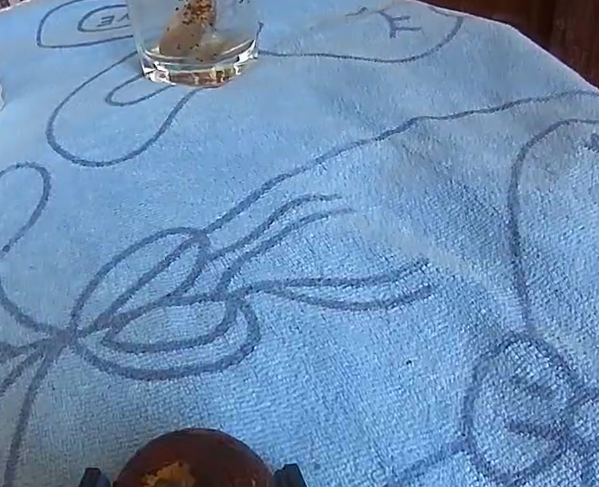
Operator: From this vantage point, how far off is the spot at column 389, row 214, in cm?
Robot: The range from the camera to the spot at column 389, row 214 is 19.0 cm.
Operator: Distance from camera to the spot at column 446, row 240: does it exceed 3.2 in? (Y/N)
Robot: Y
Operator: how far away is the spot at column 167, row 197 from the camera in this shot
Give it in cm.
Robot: Looking through the camera, the spot at column 167, row 197 is about 20.2 cm away.
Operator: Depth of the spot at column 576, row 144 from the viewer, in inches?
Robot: The distance between the lens and the spot at column 576, row 144 is 7.7 in.
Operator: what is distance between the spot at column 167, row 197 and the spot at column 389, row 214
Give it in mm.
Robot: The distance from the spot at column 167, row 197 to the spot at column 389, row 214 is 84 mm.
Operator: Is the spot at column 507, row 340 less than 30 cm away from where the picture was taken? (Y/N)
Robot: Y
